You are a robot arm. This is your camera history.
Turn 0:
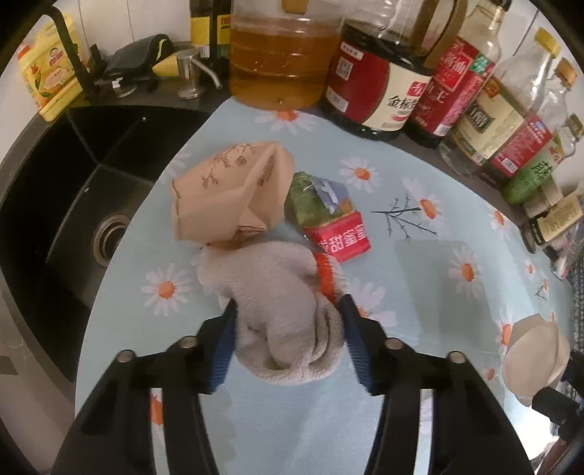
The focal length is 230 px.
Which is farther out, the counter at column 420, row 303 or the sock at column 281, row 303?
the counter
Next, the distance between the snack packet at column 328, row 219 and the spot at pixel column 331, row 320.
6.7 centimetres
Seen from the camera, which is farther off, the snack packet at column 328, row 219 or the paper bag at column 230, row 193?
the snack packet
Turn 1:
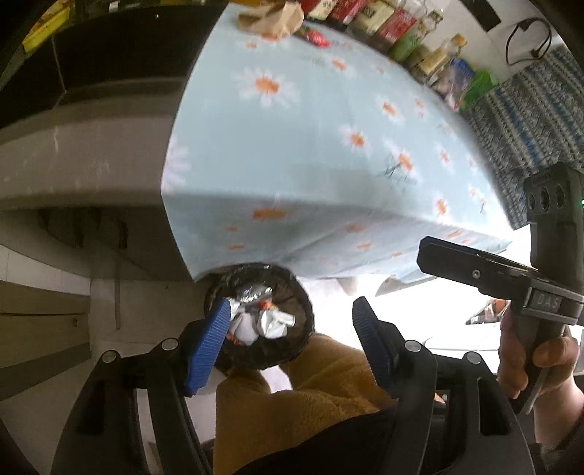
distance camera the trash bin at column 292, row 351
47.8 centimetres
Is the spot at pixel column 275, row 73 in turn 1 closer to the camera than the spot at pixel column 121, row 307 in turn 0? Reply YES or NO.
NO
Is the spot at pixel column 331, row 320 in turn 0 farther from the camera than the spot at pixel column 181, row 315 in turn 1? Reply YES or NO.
NO
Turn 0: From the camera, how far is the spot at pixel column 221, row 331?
8.6 centimetres
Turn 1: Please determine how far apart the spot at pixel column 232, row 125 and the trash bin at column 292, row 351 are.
47.2 centimetres
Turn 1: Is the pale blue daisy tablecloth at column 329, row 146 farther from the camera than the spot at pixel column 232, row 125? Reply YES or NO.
YES
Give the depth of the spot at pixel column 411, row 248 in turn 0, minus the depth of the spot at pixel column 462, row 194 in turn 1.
-12.2 centimetres
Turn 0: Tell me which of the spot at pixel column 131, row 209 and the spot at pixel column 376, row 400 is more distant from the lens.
the spot at pixel column 131, row 209
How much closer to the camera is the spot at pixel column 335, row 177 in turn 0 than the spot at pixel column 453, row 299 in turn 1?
138.0 centimetres
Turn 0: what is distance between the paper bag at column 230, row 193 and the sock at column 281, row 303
5.6 centimetres
